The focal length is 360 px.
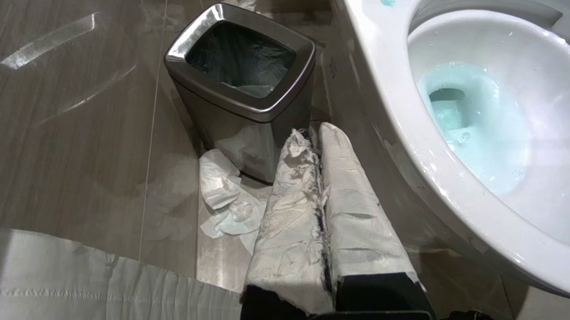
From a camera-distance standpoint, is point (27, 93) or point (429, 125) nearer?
point (27, 93)

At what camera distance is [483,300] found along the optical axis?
2.210 ft

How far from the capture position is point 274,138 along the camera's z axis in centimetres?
60.9

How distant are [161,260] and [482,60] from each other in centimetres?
58.8

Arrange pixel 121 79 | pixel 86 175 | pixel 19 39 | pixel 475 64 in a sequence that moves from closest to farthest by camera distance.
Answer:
pixel 19 39, pixel 86 175, pixel 121 79, pixel 475 64

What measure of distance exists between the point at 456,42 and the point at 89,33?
501 mm

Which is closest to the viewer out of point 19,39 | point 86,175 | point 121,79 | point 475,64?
point 19,39

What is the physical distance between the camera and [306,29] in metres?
1.03

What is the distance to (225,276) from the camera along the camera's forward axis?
70.7 cm

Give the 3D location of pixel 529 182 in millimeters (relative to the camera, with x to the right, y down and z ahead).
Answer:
(351, 32, 508)

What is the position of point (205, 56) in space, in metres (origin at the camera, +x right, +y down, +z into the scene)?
(-0.145, -0.192, 0.653)

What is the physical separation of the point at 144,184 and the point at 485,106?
1.788 ft

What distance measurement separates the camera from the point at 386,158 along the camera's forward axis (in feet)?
1.38

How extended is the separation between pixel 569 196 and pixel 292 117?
41.0 centimetres

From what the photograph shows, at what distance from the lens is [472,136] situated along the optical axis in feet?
1.89

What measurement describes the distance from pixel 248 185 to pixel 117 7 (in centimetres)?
43.0

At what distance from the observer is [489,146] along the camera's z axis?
56.0 cm

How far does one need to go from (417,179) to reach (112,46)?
1.249 ft

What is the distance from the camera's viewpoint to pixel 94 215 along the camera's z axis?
347 millimetres

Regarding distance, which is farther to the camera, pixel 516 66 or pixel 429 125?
pixel 516 66

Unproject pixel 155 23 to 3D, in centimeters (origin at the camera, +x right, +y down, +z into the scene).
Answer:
(-21.8, -23.2, 59.6)

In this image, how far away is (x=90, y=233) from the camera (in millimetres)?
338

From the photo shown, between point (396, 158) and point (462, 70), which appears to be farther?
point (462, 70)
